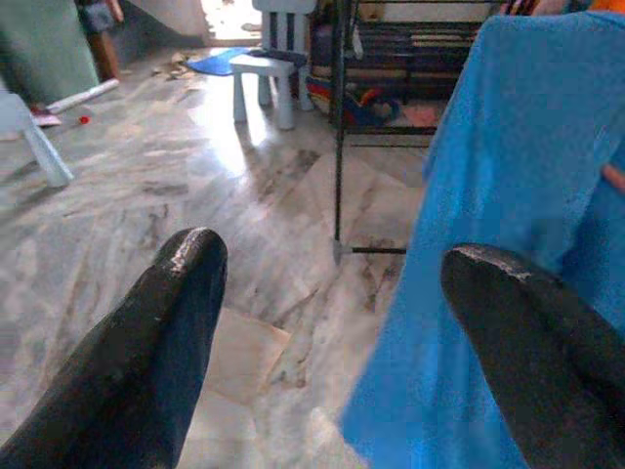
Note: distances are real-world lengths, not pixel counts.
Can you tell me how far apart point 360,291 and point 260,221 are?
0.43 m

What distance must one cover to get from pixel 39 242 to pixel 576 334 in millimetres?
1468

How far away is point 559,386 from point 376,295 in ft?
3.38

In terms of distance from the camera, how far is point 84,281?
110.1cm

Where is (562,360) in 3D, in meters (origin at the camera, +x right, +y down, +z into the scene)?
(0.039, 0.020, 0.062)

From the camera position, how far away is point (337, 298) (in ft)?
3.49

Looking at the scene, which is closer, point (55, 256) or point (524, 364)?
point (524, 364)

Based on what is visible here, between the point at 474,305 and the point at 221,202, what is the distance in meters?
1.36

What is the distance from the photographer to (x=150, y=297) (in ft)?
0.23

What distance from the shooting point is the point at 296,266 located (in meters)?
1.16

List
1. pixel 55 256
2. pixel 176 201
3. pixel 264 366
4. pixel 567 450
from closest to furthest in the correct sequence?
pixel 567 450
pixel 264 366
pixel 55 256
pixel 176 201

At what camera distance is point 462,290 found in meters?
0.10

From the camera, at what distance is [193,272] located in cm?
7.9

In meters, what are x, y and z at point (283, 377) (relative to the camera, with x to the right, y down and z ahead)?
(-0.075, 0.327, 0.894)

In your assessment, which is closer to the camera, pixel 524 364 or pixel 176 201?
pixel 524 364

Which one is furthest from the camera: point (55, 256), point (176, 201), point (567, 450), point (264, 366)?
point (176, 201)

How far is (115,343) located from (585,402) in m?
0.07

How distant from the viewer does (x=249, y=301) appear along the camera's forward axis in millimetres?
1055

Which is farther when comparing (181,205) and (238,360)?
(181,205)

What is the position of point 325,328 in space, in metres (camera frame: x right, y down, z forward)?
(0.022, 0.240, 0.991)

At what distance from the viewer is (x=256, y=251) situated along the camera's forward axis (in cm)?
120.2

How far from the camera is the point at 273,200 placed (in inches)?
55.13

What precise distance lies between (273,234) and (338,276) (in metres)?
0.26
